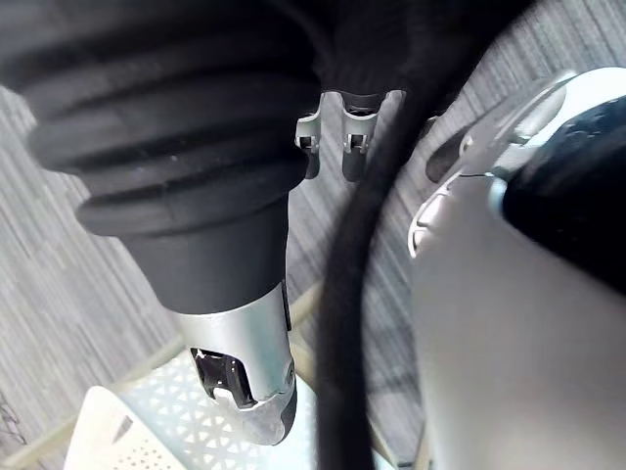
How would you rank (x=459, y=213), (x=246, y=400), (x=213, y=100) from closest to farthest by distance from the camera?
(x=213, y=100), (x=246, y=400), (x=459, y=213)

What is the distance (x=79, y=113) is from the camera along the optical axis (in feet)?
0.148

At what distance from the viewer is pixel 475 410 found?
85 mm

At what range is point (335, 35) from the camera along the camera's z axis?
2.41 inches

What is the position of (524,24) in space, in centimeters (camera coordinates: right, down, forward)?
(35.8, -36.0, 47.2)

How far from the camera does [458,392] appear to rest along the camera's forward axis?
0.092m

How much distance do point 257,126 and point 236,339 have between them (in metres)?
0.047

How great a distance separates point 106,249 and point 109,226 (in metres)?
1.383

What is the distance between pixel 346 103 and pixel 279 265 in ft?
0.294

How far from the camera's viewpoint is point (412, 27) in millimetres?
68

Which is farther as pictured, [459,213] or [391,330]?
[391,330]

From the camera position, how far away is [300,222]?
71.8cm

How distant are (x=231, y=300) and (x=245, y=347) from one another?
1.3 centimetres

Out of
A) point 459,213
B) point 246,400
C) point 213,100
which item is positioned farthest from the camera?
point 459,213

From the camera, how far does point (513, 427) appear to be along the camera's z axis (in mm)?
63

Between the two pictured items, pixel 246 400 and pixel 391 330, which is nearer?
pixel 246 400

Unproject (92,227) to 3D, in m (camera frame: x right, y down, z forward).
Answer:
(-0.042, -0.004, 0.058)

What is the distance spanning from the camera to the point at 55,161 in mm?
51

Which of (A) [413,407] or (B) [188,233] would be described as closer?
(B) [188,233]

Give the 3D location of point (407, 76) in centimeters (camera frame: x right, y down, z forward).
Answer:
(2.9, -4.8, 8.3)

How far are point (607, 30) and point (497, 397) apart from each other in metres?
0.650

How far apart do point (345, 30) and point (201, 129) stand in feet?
0.126

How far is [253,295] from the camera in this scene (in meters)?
0.067
